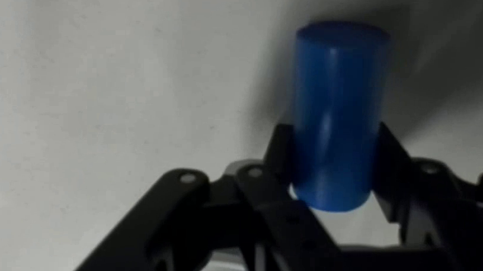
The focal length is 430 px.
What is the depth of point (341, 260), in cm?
8.4
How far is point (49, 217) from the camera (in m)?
0.167
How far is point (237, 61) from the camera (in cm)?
14.7
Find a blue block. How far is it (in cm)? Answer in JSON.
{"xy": [340, 109], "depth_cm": 13.7}
